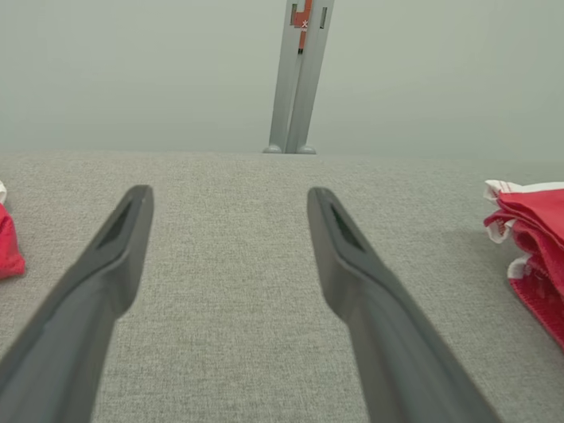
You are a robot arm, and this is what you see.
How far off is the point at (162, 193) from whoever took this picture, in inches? Approx. 13.5 inches.
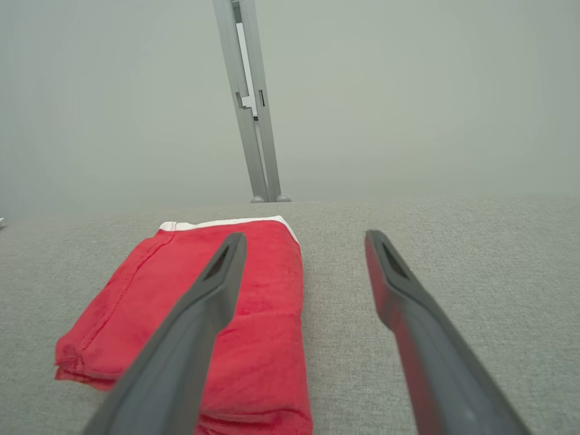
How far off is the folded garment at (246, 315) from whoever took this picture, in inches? Approx. 8.1 inches.
